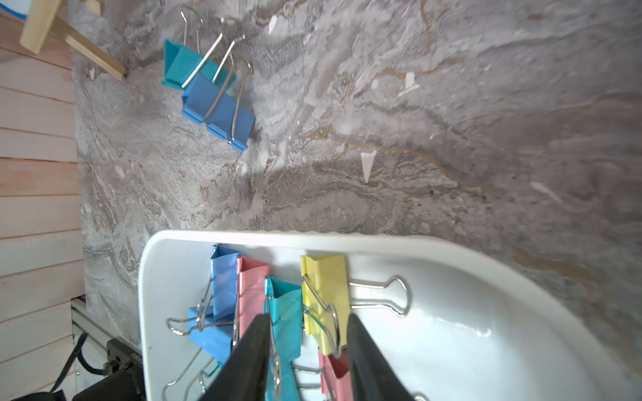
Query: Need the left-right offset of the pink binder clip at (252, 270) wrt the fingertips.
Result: left 4.3 cm
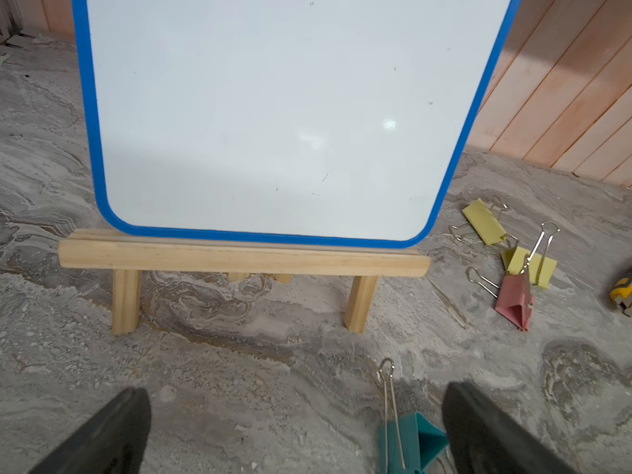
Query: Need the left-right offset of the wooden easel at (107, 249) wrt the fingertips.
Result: left 10.0 cm
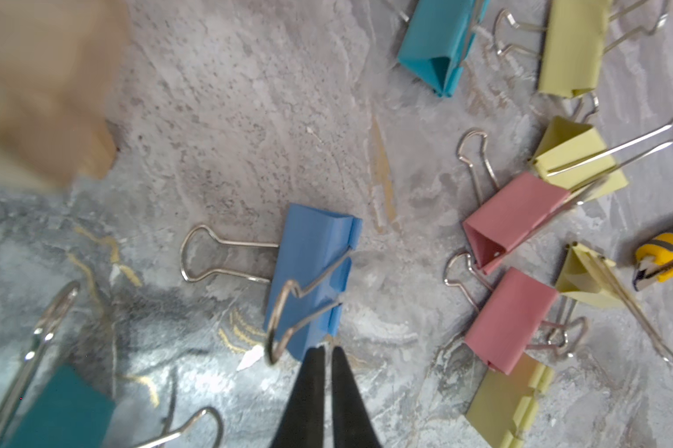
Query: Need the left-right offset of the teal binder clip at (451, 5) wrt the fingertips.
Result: right 4.9 cm
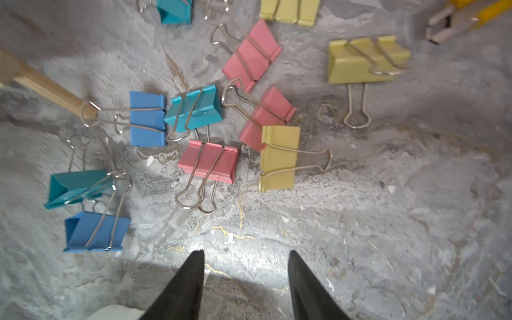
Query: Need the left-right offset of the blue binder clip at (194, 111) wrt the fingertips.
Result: left 4.9 cm
